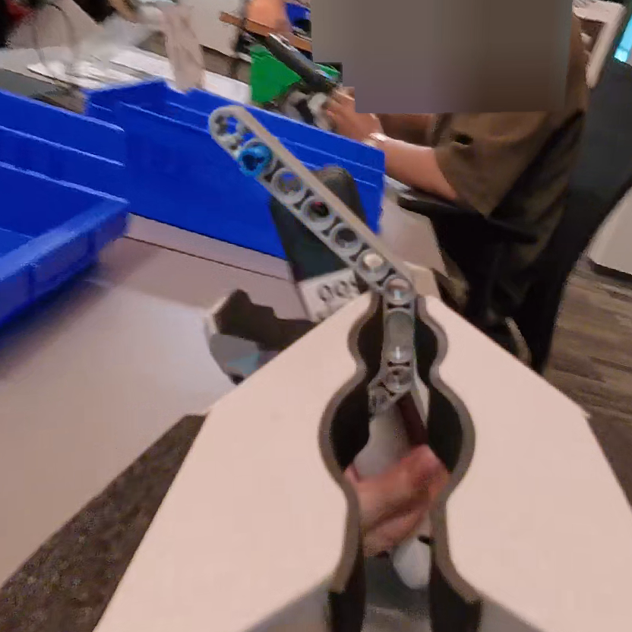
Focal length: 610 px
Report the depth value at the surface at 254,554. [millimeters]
74 millimeters
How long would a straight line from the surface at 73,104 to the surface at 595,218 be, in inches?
33.2 inches
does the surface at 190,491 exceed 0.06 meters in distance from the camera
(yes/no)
yes
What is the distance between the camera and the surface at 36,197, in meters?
0.508 meters
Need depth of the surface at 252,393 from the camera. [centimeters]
10.3 centimeters
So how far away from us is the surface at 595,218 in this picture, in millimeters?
1051 millimeters
